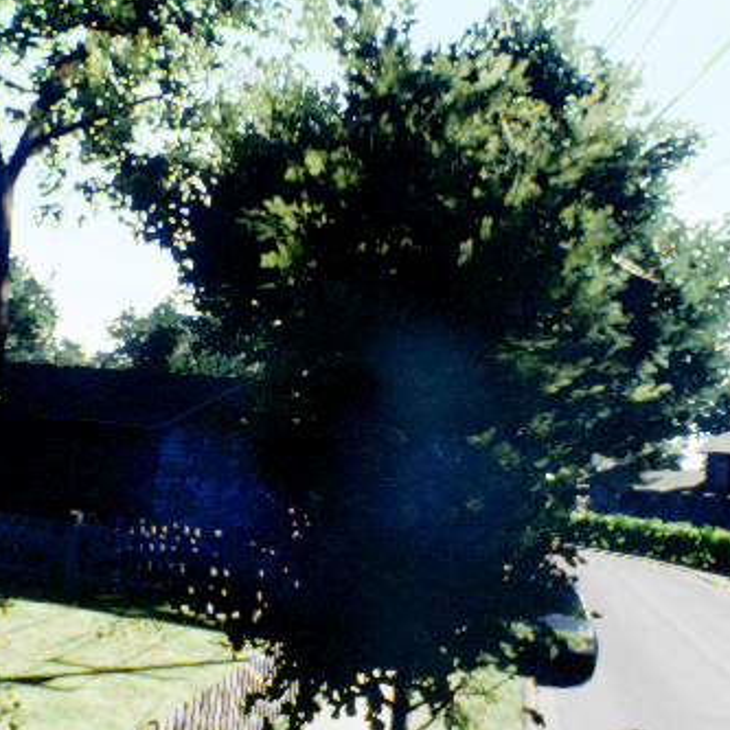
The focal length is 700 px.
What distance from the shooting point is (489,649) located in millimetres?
4725

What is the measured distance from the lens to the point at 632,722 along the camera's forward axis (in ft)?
38.2

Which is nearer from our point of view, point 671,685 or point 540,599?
point 540,599

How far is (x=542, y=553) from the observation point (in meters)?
4.82

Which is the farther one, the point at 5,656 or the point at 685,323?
the point at 685,323

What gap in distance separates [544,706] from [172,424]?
1459cm

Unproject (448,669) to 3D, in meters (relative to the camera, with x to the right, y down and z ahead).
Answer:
(0.62, 2.32, 5.18)

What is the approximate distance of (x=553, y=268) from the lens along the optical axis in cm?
446

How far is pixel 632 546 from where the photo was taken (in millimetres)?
46243

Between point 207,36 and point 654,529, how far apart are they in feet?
125

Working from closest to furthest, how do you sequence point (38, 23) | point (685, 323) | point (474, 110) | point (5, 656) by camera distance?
point (474, 110)
point (5, 656)
point (38, 23)
point (685, 323)

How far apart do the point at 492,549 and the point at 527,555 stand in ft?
0.92

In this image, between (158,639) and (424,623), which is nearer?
(424,623)

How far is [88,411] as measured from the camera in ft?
70.8

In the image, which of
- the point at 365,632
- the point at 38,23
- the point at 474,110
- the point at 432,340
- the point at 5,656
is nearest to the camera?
the point at 432,340

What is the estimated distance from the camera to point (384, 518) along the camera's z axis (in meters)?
4.63

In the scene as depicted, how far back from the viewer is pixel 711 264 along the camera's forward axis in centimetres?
3153

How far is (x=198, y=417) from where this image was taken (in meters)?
24.2

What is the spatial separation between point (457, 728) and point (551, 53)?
3746 cm

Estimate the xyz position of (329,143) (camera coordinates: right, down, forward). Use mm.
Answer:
(-301, -1775, 5871)

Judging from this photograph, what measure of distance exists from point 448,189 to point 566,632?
341 centimetres

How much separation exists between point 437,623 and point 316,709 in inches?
42.2

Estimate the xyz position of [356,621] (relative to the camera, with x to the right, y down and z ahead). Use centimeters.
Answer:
(-6, 167, 441)
